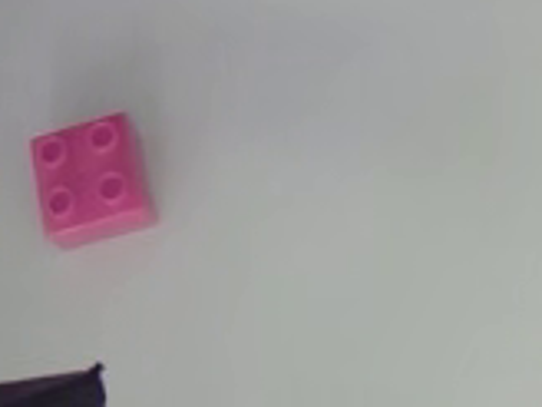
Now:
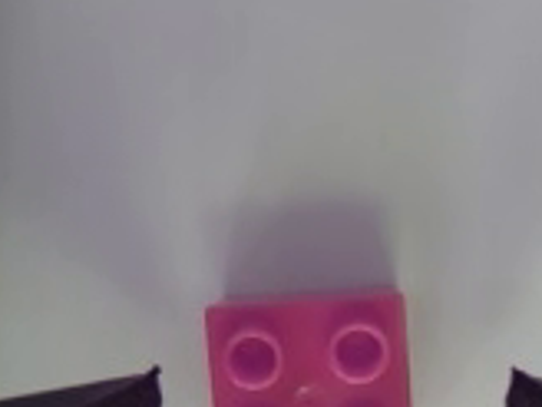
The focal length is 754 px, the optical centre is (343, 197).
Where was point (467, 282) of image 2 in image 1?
[177, 129]
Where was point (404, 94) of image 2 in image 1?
[131, 44]
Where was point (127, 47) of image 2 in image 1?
out of view
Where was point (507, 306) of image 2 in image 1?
[201, 137]
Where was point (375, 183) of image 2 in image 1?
[121, 90]
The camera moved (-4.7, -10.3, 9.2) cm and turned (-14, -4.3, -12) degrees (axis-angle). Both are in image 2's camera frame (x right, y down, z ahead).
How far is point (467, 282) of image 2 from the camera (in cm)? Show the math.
In image 1: (177, 129)
Lens distortion: small
Without the rotation = (177, 129) rotated by (14, 4.3, 12) degrees = (266, -91)
Shift in y = -91 - 282 = -373 px
Pixels from centre = -91 - 197 = -288 px
Depth = (focal length * move down - pixels from centre * move ahead) / shift = (754 * (-10.3) - (-288) * 9.2) / (-373) = (-7766.2 - (-2649.6)) / (-373) = -5116.6 / (-373) = 13.7 cm
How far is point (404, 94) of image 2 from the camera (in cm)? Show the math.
In image 1: (131, 44)
Lens distortion: too large to triangulate
Depth ≈ 13.6 cm
